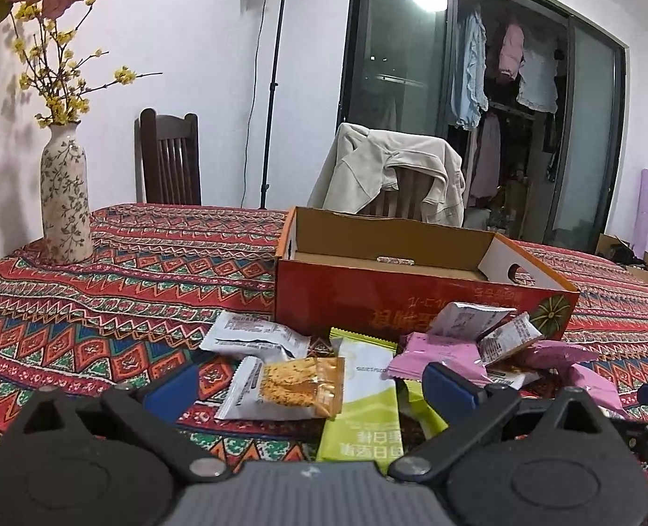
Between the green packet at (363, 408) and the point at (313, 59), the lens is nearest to the green packet at (363, 408).
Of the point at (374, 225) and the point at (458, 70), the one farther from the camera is the point at (458, 70).
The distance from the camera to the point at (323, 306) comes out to 31cm.
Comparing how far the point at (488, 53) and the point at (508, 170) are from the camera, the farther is the point at (508, 170).
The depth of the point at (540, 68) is 242cm.
